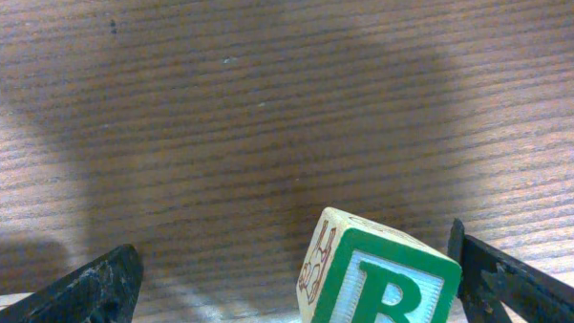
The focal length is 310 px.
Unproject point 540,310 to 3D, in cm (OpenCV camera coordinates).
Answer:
(5.1, 3.0, 6.2)

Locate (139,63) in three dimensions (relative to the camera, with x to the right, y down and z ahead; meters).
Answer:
(-0.047, -0.031, 0.098)

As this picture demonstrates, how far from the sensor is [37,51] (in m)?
0.10

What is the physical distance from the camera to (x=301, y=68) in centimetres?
10.1

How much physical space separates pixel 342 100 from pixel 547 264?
0.293 feet

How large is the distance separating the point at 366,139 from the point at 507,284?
0.175ft

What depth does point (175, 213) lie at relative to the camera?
0.10 meters

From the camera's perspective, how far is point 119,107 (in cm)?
9.8

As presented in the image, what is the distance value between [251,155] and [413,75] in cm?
6.0

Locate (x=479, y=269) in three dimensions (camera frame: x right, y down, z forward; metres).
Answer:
(0.050, 0.028, 0.080)

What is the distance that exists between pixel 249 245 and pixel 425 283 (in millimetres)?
53

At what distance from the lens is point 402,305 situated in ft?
0.22

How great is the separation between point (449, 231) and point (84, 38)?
134mm

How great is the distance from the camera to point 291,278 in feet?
0.33

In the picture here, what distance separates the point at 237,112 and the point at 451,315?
0.09 meters

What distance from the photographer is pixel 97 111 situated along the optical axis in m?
0.10

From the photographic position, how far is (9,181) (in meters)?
0.10

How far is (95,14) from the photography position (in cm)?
9.8
